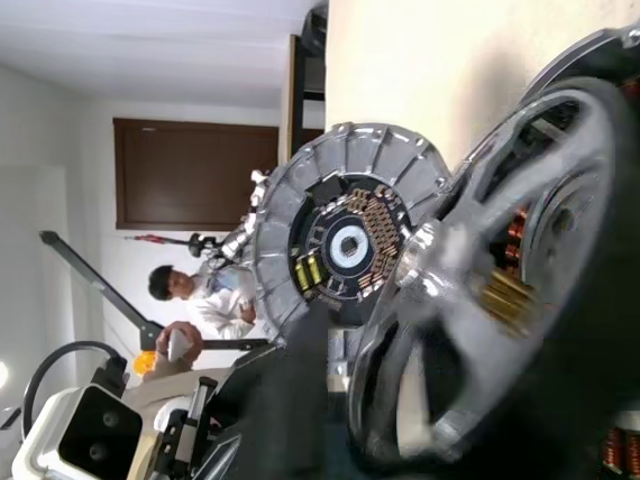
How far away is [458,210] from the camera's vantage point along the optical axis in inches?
3.42

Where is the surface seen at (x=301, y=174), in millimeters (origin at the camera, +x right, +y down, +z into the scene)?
(-7, -24, 162)

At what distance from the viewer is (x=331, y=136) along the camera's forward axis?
15.8 centimetres

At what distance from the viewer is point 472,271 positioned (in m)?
0.077

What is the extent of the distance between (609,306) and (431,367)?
0.031m

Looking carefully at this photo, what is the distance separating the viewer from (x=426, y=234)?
0.299 feet

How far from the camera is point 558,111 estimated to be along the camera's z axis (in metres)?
0.072

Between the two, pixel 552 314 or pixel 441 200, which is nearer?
pixel 552 314

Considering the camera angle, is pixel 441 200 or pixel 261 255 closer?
pixel 441 200

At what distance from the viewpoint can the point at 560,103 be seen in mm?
72

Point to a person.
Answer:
(194,300)

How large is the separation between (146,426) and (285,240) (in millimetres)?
177

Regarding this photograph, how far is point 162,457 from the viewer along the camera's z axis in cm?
21.7

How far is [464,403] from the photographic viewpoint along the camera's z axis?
0.064 meters

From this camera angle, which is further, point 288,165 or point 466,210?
point 288,165

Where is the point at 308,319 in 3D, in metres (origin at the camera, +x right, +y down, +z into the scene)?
(-0.003, 0.018, 0.102)
